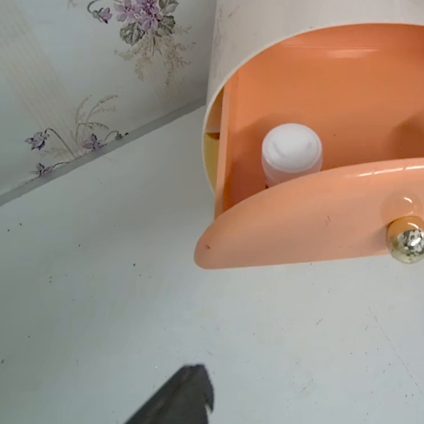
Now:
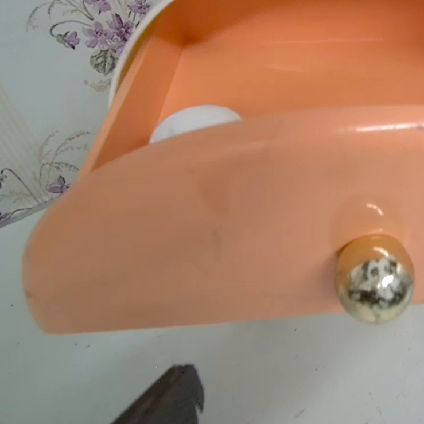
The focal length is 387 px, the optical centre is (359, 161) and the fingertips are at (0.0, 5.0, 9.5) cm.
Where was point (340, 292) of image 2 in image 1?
[390, 246]
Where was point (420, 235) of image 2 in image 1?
out of view
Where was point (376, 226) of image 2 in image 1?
[409, 211]
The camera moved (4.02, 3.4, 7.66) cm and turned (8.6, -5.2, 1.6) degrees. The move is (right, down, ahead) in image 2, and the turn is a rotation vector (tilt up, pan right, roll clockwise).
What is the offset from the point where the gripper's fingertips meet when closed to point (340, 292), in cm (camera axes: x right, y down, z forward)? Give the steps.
Match in image 1: (390, 246)
Lens distortion: small
With the camera's turn undone = (390, 246) rotated by (-8.6, 5.2, -1.6) degrees = (431, 309)
Parallax in x = 431 - 340 = 91 px
Pixels from centre = 431 - 359 = 72 px
Depth = (focal length * move right - pixels from centre * move ahead) / parallax = (387 * 4.02 - 72 * 7.66) / 91 = (1555.74 - 551.52) / 91 = 1004.22 / 91 = 11.0 cm
Right of the camera ≈ -0.5 cm
Down from the camera ≈ 3.5 cm
Offset = (right, down, depth) - fingertips = (-0.5, 3.5, 11.0) - (0.0, 5.0, 9.5) = (-0.5, -1.5, 1.5) cm
Between the fingers? no
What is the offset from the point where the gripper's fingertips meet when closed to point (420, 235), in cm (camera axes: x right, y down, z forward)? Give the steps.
Match in image 1: out of view, so can't triangulate
Estimated depth ≈ 10.9 cm
Right of the camera = (x - centre x) * depth / focal length = (420 - 359) * 10.9 / 387 = 1.7 cm
Down from the camera = (y - centre y) * depth / focal length = (235 - 161) * 10.9 / 387 = 2.1 cm
Offset = (right, down, depth) - fingertips = (1.7, 2.1, 10.9) - (0.0, 5.0, 9.5) = (1.7, -2.9, 1.4) cm
Between the fingers? no
